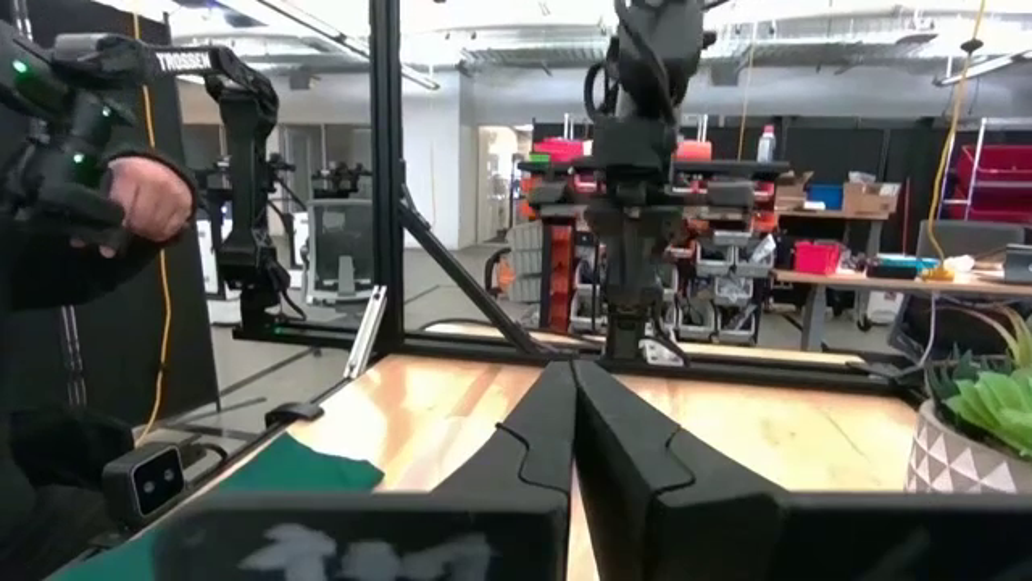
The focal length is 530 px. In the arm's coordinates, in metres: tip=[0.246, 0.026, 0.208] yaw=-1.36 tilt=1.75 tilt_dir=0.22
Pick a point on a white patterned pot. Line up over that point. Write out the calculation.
White patterned pot: at (955, 465)
Where the gripper would land: below the picture
Offset right in the picture ≈ 0.249 m
Offset up in the picture ≈ 0.177 m
Picture right, in the arm's axes = (cos(yaw), sin(yaw)) = (cos(-1.36), sin(-1.36)) = (0.209, -0.978)
Picture up, in the arm's axes = (-sin(yaw), cos(yaw)) = (0.978, 0.209)
Move = offset right × picture right + offset up × picture up = 0.249 × (0.209, -0.978) + 0.177 × (0.978, 0.209) = (0.225, -0.207) m
Target = tip + move = (0.246, 0.026) + (0.225, -0.207) = (0.471, -0.181) m
Distance to move = √(0.225² + (-0.207)²) = 0.306 m
Lined up before the move (within 0.02 m)? 0.306 ≥ 0.02, so no
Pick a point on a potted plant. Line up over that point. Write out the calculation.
Potted plant: at (973, 433)
Where the gripper would land: below the picture
Offset right in the picture ≈ 0.260 m
Offset up in the picture ≈ 0.183 m
Picture right, in the arm's axes = (cos(yaw), sin(yaw)) = (cos(-1.36), sin(-1.36)) = (0.209, -0.978)
Picture up, in the arm's axes = (-sin(yaw), cos(yaw)) = (0.978, 0.209)
Move = offset right × picture right + offset up × picture up = 0.260 × (0.209, -0.978) + 0.183 × (0.978, 0.209) = (0.233, -0.216) m
Target = tip + move = (0.246, 0.026) + (0.233, -0.216) = (0.479, -0.190) m
Distance to move = √(0.233² + (-0.216)²) = 0.318 m
Lined up before the move (within 0.02 m)? 0.318 ≥ 0.02, so no
